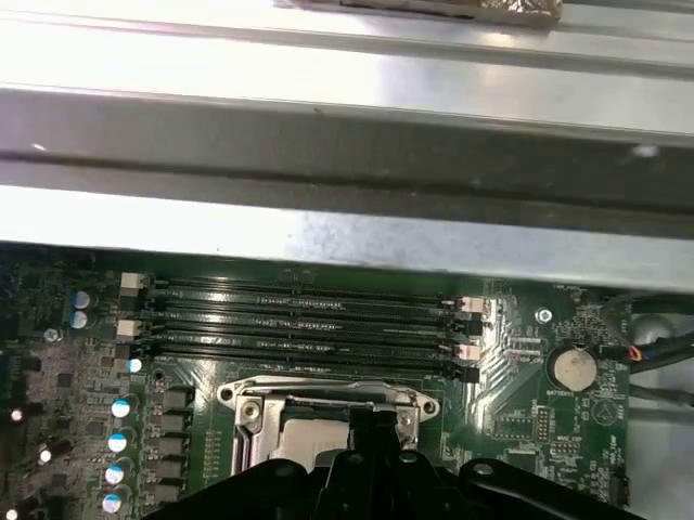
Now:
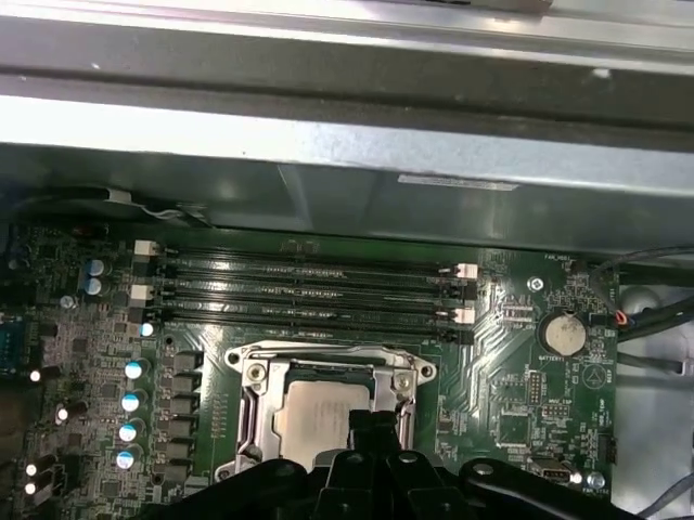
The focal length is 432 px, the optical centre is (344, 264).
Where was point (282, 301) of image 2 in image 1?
[278, 334]
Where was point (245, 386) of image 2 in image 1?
[239, 424]
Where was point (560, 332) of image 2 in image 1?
[569, 366]
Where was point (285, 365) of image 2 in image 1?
[281, 402]
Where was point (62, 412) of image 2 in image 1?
[44, 452]
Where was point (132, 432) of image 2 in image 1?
[119, 474]
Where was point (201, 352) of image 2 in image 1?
[192, 388]
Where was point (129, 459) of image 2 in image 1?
[116, 503]
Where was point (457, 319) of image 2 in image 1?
[461, 355]
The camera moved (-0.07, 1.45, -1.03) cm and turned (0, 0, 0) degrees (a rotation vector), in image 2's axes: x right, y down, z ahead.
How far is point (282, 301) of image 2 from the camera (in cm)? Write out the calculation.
Same point in image 1: (278, 334)
Lens distortion: small
Without the rotation = (278, 334) rotated by (0, 0, 0) degrees = (278, 334)
Shift in y = 334 - 301 = 33 px
Pixels from centre = 334 - 264 = 70 px
Depth = (focal length * move down - pixels from centre * move ahead) / shift = (432 * 1.45 - 70 * (-1.03)) / 33 = (626.4 - (-72.1)) / 33 = 698.5 / 33 = 21.2 cm
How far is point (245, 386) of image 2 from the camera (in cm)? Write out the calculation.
Same point in image 1: (239, 424)
Lens distortion: small
Without the rotation = (239, 424) rotated by (0, 0, 0) degrees = (239, 424)
Shift in y = 424 - 386 = 38 px
Pixels from centre = 424 - 264 = 160 px
Depth = (focal length * move down - pixels from centre * move ahead) / shift = (432 * 1.45 - 160 * (-1.03)) / 38 = (626.4 - (-164.8)) / 38 = 791.2 / 38 = 20.8 cm
